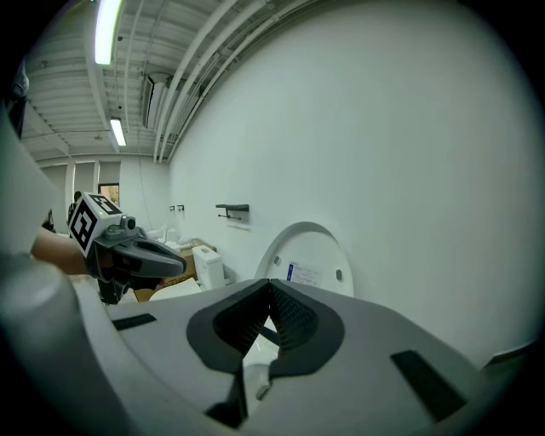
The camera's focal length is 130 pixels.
The spot at pixel (352, 244) — depth in cm? 46.3 cm
please estimate depth for the spot at pixel (364, 236)
Measure in cm. 43.0 cm
I need to know which is nearer the camera, the spot at pixel (159, 215) or the spot at pixel (195, 110). the spot at pixel (195, 110)
Does the spot at pixel (292, 126) lie farther from the camera than the spot at pixel (261, 218)? nope
How far away from the viewer does the spot at pixel (274, 100) sit in cm? 63.6 cm
